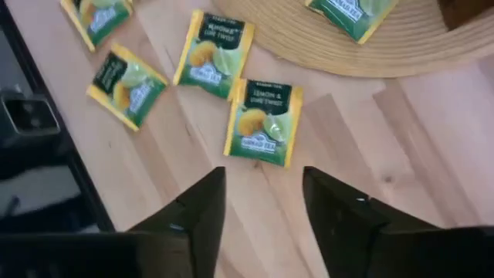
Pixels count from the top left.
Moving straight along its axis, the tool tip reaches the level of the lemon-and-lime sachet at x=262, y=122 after 0.13 meters.
